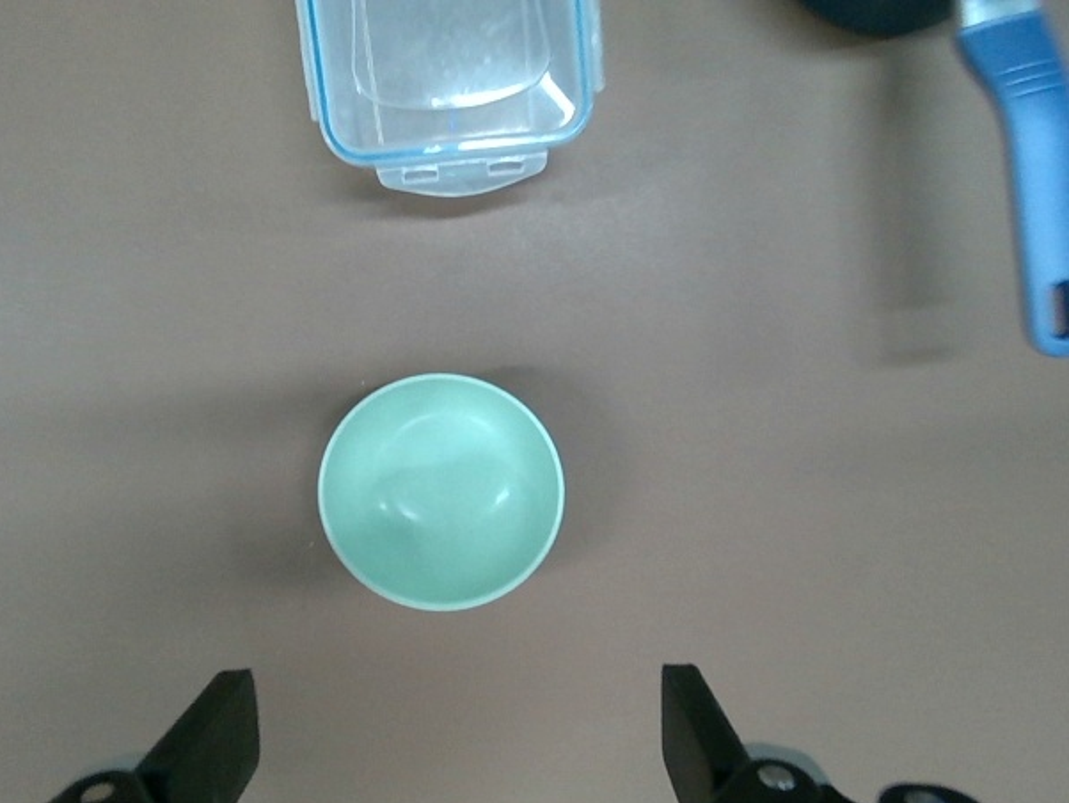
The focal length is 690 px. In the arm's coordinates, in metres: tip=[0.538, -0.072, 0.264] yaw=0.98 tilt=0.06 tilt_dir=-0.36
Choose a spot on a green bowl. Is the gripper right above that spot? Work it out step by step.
Green bowl: pixel (439, 471)
Spot straight below the gripper: (476, 455)
Error right in the picture ~ -0.023 m
Error up in the picture ~ -0.011 m
Picture right, in the arm's axes = (cos(yaw), sin(yaw)) = (cos(0.98), sin(0.98)) = (0.557, 0.830)
Picture up, in the arm's axes = (-sin(yaw), cos(yaw)) = (-0.830, 0.557)
Move = error right * picture right + error up * picture up = -0.023 * (0.557, 0.830) + (-0.011) * (-0.830, 0.557) = (-0.004, -0.025) m
New position = tip + move = (0.538, -0.072) + (-0.004, -0.025) = (0.534, -0.097) m
Length of the move = sqrt((-0.004)**2 + (-0.025)**2) = 0.025 m
Lined up (within 0.02 m)? 0.025 >= 0.02, so no
